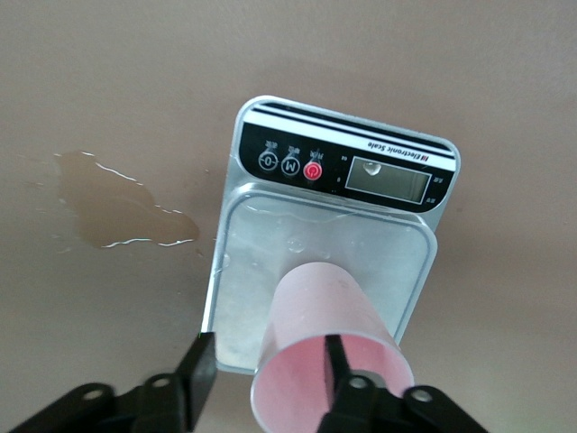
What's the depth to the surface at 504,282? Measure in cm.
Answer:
about 28.6 cm
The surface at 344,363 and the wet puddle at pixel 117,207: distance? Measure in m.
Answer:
about 0.199 m
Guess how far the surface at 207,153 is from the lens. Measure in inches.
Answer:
about 9.4 in
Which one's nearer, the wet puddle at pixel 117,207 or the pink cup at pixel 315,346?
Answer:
the pink cup
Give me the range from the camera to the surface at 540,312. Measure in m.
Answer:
about 0.300 m
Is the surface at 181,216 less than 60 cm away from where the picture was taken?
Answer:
yep
